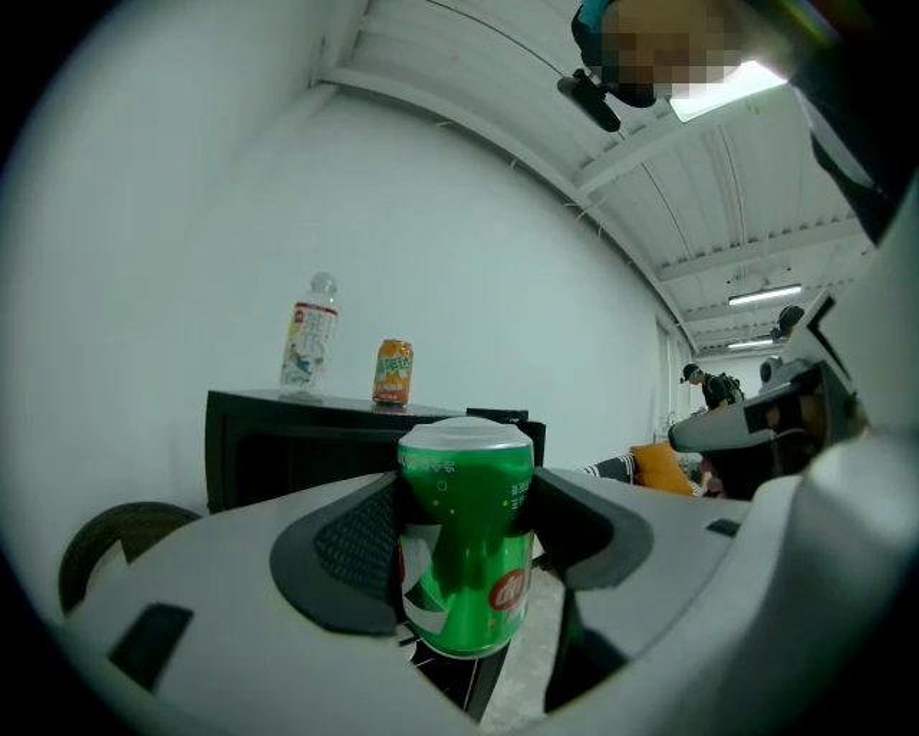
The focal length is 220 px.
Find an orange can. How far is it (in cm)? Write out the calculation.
Location: (394, 373)
Endpoints: (375, 369), (410, 374)
Size in pixels = √((410 - 375)² + (374 - 369)²) = 35 px
Actual size ≈ 6.2 cm
Distance from the camera = focal length · actual size / size in pixels = 220 · 6.2 / 35 = 39.0 cm
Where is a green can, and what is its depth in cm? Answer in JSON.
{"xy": [467, 541], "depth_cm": 8.6}
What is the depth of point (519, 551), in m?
0.091
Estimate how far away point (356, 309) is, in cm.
74.1
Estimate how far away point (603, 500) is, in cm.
6.6
